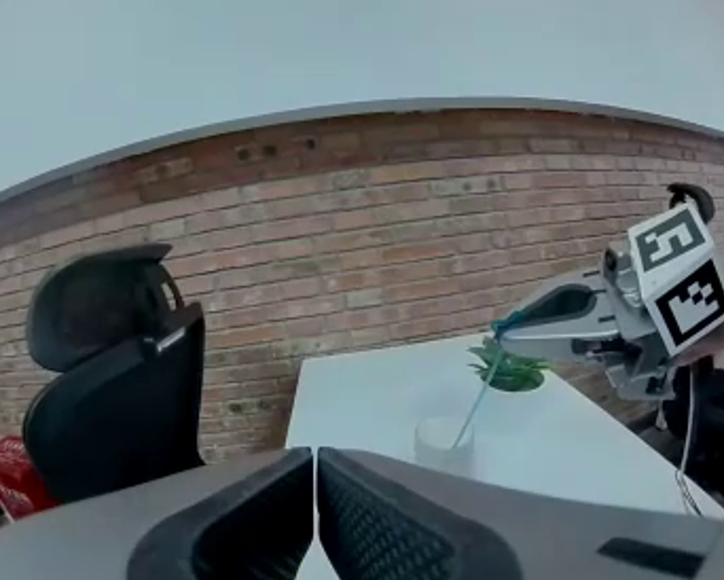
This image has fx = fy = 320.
Tell me how far into the scene the white cup seen at [443, 437] sits, measured from the camera. (Unit: mm) Just the number. 419
Is the surface at [451, 24] less than 1100 mm away from where the picture was taken? Write 1 for yes and 0 for no. 1
How far does the camera sit from the surface at [439, 68] (mm)? Just the number. 741
Which is the closer of the two, the surface at [238, 238] or the surface at [507, 305]? surface at [238, 238]
